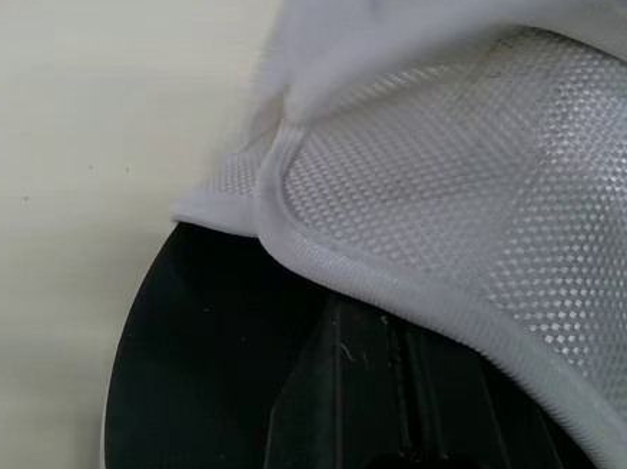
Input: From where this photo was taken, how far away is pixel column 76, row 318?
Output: The depth is 125 millimetres.
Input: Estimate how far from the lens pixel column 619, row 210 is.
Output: Somewhere near 79 millimetres.
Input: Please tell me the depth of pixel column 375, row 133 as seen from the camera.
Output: I'd say 87 millimetres.
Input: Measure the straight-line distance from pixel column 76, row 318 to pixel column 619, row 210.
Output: Straight line: 108 millimetres.
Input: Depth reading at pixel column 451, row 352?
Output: Depth: 65 millimetres.
